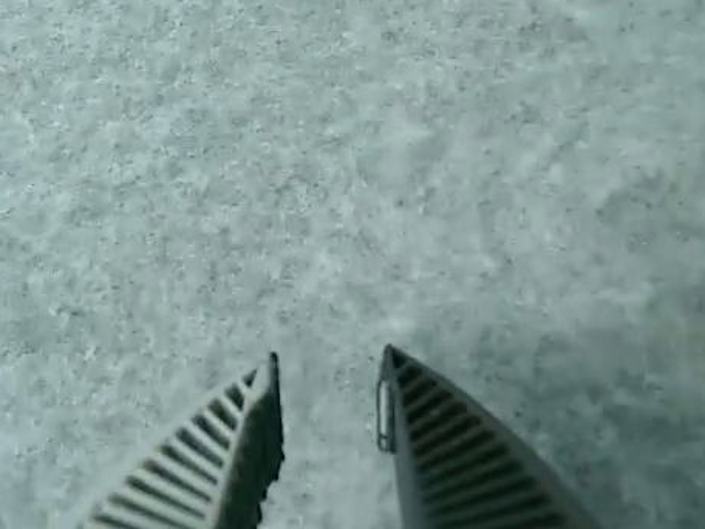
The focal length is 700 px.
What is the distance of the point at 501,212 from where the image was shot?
0.184 metres

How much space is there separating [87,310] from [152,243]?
0.98 inches

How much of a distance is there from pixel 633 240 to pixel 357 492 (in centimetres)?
9.1

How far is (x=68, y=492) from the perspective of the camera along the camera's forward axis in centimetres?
17.5

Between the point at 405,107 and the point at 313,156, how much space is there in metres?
0.029

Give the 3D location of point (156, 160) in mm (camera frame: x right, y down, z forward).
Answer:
(-56, -30, 200)

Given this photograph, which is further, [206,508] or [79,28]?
[79,28]

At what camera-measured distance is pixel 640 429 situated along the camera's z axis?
6.38 inches

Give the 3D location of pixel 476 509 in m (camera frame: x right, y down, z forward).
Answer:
(0.016, 0.032, 0.094)

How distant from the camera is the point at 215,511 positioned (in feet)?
0.295

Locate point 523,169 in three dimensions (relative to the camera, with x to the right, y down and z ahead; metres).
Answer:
(0.045, -0.025, 0.187)

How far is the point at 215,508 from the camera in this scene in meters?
0.090

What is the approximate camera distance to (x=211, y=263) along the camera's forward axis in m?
0.188

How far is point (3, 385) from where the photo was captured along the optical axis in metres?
0.186

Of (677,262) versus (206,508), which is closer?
(206,508)

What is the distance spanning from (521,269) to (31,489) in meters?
0.135

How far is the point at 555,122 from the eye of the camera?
0.190 meters

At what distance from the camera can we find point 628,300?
0.568ft

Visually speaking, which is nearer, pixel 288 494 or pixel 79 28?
pixel 288 494

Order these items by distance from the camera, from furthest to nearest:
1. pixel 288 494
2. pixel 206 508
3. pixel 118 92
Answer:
pixel 118 92
pixel 288 494
pixel 206 508

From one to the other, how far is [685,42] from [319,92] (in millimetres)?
100

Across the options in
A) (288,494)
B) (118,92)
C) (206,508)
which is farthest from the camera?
(118,92)
